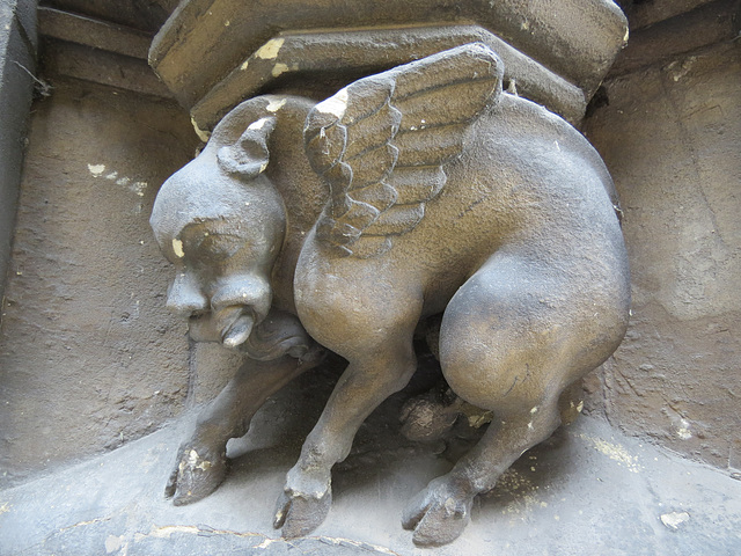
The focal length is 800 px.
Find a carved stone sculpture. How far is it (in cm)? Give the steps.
Location: (395, 263)
Edges: (193, 326), (614, 204)
Apparent size = √((614 − 193)² + (326 − 204)²) = 438 px
Physical size ≈ 42.0 cm
Distance = focal length × physical size / apparent size = 800 × 42.0 / 438 = 76.7 cm
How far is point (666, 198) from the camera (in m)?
0.983
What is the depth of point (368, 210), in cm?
74.0
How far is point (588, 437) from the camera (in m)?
0.903
